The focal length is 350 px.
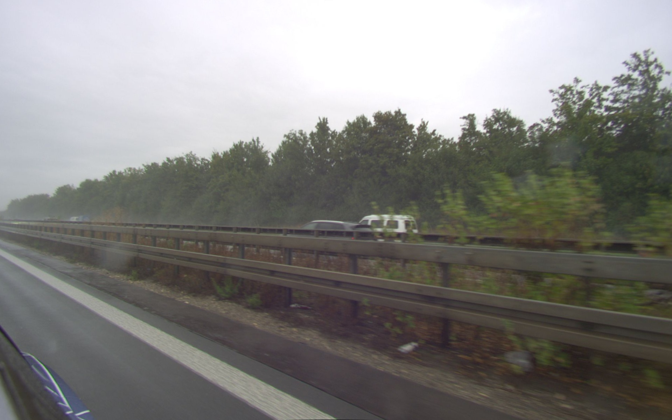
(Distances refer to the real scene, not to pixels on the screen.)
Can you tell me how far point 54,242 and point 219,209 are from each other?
3246 cm

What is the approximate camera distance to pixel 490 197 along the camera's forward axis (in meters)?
28.1

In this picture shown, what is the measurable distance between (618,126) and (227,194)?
45729 millimetres

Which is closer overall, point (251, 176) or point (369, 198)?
point (369, 198)

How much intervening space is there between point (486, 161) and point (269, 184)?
2684 cm

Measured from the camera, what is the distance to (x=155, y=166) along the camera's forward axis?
235 ft

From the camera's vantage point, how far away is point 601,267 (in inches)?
115

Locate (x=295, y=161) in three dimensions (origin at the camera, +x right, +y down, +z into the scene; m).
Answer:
(-4.83, -6.27, 47.98)

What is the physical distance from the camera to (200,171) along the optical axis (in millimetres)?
65001

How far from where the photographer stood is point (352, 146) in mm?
38046

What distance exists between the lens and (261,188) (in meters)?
47.5

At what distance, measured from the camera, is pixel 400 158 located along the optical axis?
121ft

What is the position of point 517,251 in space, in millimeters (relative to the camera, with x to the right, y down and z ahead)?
(1788, 401, 3352)

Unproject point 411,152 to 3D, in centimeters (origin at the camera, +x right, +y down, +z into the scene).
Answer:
(909, -616, 3933)

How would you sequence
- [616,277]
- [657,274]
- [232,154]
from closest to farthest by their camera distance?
[657,274]
[616,277]
[232,154]

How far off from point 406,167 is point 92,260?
27089 millimetres

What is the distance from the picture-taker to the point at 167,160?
70777 mm

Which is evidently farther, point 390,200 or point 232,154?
point 232,154

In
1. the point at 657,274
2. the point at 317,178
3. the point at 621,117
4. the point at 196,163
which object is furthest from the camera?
the point at 196,163

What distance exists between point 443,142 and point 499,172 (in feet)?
33.9

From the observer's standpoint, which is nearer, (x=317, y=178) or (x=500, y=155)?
(x=500, y=155)

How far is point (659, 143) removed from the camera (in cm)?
2248

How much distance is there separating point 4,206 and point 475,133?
34.4 metres
